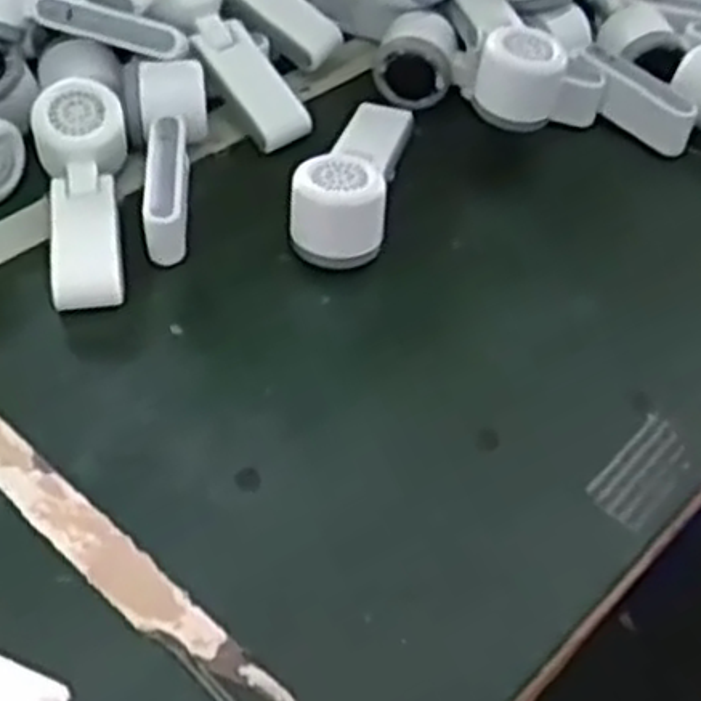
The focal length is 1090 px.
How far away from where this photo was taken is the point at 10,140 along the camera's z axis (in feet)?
2.336

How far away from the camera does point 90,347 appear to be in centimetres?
64.8

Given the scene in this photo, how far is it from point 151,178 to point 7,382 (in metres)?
0.155

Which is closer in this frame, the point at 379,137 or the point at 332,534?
the point at 332,534

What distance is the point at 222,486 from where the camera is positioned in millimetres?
574

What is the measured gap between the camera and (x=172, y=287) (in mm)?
678

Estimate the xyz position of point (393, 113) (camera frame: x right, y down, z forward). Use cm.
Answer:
(3.1, -17.2, 77.9)

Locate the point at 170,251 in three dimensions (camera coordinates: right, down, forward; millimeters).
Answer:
(-113, -63, 687)

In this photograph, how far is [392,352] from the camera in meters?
0.641

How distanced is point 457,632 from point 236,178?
0.369 metres

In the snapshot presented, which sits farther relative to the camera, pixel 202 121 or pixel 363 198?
pixel 202 121

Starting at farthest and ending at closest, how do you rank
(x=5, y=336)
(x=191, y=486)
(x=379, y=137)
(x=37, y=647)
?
(x=379, y=137), (x=5, y=336), (x=191, y=486), (x=37, y=647)

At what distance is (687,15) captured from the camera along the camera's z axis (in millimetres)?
862

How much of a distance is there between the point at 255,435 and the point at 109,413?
83 mm

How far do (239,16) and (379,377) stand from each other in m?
0.338

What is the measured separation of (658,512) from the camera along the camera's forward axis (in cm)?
57.5

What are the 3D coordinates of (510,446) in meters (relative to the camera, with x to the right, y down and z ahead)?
(0.089, 0.053, 0.605)

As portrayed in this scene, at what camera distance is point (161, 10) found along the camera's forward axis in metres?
0.764

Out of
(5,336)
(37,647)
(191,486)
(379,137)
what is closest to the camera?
(37,647)

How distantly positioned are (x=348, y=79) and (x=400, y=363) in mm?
275

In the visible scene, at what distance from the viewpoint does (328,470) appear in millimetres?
585

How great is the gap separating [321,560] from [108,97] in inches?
13.51

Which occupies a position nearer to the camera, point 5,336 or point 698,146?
point 5,336
